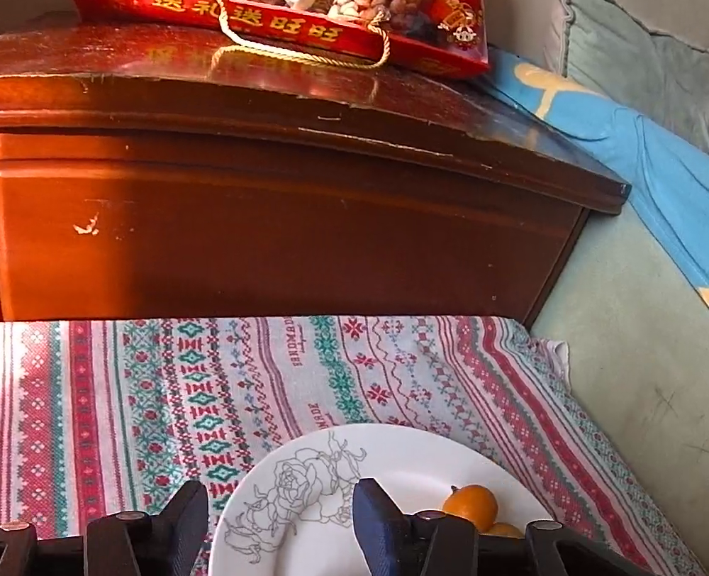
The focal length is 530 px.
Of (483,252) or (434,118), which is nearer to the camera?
(434,118)

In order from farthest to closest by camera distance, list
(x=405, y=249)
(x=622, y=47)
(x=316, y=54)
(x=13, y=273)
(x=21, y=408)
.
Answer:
(x=622, y=47), (x=316, y=54), (x=405, y=249), (x=13, y=273), (x=21, y=408)

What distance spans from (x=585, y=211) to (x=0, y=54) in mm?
447

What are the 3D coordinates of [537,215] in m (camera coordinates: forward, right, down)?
(0.397, 0.143, -0.060)

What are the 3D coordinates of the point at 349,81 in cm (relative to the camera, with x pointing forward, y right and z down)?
(35.1, 0.0, -14.5)

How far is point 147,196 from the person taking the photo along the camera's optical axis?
11.36 inches

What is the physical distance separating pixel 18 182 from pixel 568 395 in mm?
420

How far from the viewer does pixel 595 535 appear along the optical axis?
0.953 ft

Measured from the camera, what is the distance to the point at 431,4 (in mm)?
454

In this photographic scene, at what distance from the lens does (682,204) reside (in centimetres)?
34.8

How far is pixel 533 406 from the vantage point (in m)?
0.382

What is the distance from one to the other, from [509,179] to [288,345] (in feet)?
0.620

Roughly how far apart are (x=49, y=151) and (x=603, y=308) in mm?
423

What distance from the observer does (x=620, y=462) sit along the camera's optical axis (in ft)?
1.155

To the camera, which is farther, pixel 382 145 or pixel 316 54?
pixel 316 54

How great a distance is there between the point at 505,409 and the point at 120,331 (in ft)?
0.883

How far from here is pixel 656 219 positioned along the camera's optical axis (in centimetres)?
37.1

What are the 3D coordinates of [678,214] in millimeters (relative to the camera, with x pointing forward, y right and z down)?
(350, 250, -64)

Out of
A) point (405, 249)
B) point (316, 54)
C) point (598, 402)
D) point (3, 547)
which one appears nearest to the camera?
point (3, 547)

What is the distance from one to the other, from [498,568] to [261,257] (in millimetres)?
278

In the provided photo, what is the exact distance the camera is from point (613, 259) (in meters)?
0.413

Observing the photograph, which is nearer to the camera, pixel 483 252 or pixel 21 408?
pixel 21 408

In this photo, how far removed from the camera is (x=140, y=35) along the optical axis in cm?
35.6
